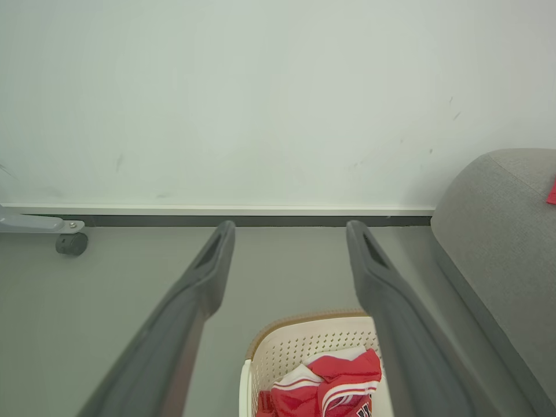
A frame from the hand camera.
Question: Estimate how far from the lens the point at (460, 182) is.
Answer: Roughly 59 centimeters.

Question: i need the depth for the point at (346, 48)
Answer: Roughly 55 centimeters.

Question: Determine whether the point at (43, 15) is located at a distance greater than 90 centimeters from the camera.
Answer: No.

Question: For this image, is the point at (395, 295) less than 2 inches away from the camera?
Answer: No.

